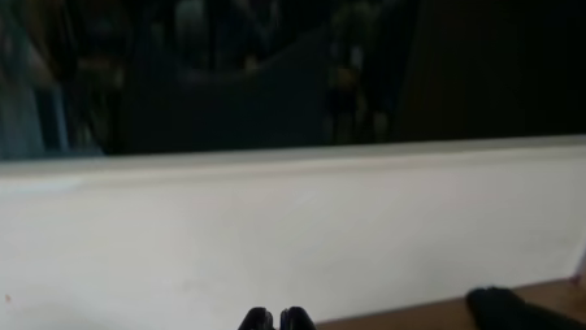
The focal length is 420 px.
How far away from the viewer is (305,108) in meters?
0.71

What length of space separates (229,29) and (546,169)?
0.73 metres

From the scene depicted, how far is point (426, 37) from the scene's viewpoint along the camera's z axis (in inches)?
28.70

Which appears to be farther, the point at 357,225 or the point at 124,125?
the point at 357,225

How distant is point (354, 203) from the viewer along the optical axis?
78.1cm

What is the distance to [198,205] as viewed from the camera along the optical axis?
0.68 metres

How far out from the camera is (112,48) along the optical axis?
0.58m

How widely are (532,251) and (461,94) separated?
1.570ft

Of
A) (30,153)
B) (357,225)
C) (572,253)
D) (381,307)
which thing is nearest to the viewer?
(30,153)

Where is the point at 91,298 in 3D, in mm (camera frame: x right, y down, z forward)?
(-337, 223, 685)

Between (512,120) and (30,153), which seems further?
(512,120)

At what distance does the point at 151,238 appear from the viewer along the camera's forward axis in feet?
2.22

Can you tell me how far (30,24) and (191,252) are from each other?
1.352 feet

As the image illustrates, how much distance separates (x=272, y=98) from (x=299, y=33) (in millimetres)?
108

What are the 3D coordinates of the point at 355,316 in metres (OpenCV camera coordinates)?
(0.136, 0.331, 0.915)

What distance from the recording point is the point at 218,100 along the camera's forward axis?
66.0 centimetres

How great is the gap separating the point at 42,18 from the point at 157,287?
451mm

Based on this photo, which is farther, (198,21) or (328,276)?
(328,276)

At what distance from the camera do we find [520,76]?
2.719 ft

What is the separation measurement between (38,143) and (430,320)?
2.746 feet

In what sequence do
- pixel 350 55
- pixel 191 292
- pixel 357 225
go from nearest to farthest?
pixel 350 55 < pixel 191 292 < pixel 357 225

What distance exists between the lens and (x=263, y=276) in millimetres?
784

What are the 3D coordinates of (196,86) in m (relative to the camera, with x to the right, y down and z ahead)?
(-0.146, -0.119, 0.640)
